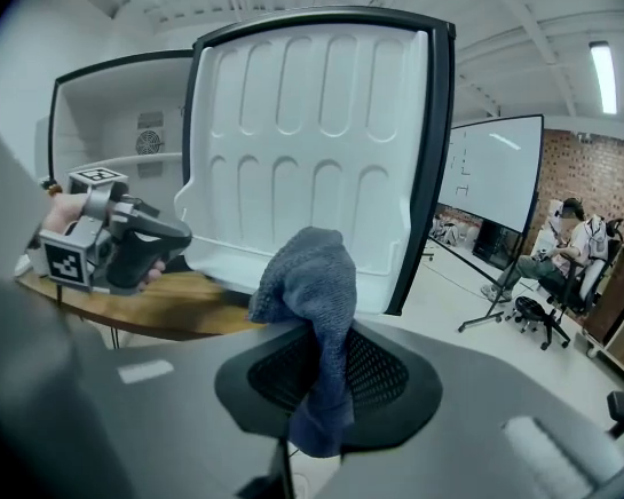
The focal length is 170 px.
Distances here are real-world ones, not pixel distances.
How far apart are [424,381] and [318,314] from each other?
0.06 meters

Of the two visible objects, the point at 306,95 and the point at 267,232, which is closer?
the point at 306,95

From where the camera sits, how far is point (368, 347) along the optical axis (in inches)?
2.99

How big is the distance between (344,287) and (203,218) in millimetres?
291

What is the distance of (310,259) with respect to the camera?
9.8 centimetres

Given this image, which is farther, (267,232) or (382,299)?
(267,232)

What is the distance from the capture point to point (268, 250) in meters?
0.29

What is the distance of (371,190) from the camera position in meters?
0.20

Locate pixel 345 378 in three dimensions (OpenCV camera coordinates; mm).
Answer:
(18, 80, 94)

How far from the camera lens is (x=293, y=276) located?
0.323ft

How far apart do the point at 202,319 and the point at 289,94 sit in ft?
1.24

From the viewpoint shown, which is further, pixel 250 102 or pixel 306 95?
pixel 250 102

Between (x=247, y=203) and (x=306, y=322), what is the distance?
222mm

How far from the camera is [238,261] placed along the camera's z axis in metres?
0.30

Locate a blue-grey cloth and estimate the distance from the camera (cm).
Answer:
(307, 270), 9.6 cm

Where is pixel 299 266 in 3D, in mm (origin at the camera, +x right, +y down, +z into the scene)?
(-7, 9, 99)

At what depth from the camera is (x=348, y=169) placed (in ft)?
0.65

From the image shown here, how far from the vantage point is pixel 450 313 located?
49.60 inches
